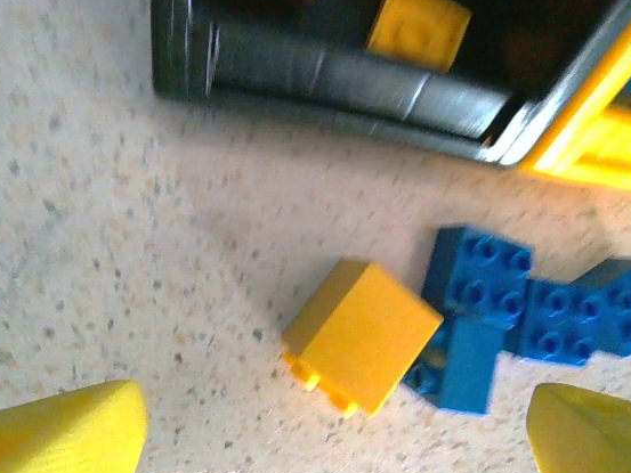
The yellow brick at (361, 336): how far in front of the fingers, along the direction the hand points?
about 4.1 cm
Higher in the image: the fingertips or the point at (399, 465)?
the fingertips
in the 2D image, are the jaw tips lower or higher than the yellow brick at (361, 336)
lower
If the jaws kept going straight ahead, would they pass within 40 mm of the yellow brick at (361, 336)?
yes
